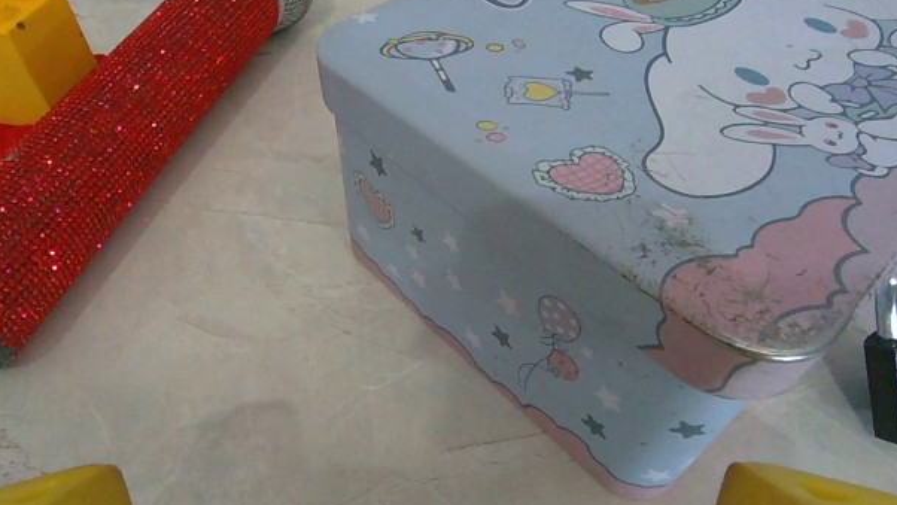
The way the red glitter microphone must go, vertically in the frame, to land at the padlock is down.
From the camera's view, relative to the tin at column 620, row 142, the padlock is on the right.
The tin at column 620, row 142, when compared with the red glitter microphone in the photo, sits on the right.
